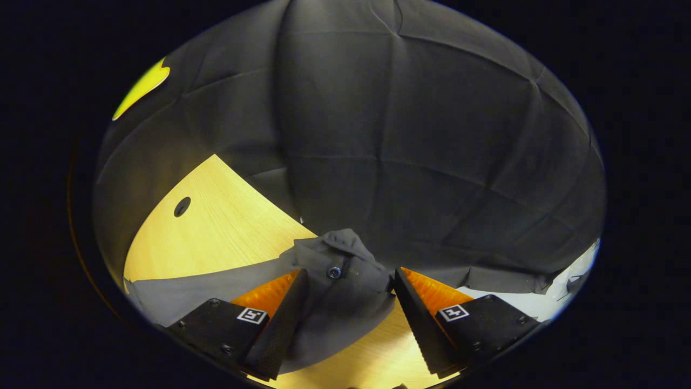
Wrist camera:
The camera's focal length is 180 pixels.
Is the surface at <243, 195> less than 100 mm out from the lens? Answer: No
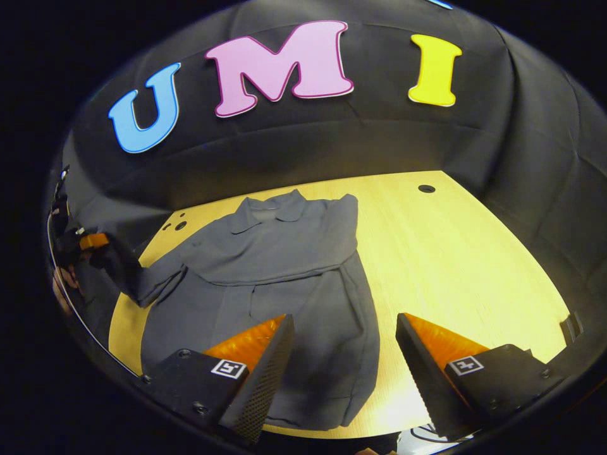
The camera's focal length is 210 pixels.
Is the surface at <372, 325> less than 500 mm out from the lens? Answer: Yes
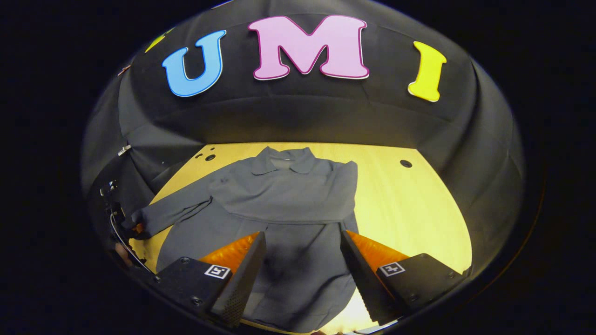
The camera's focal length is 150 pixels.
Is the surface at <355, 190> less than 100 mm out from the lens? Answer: No
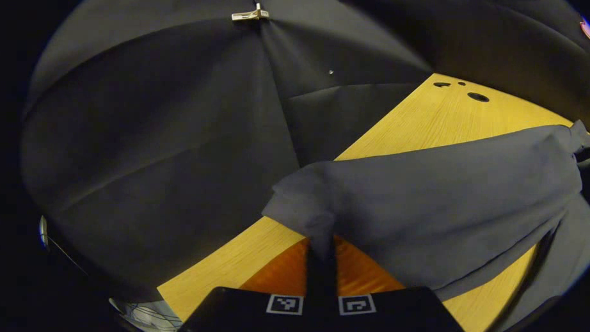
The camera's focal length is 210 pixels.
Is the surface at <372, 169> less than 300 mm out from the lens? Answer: Yes
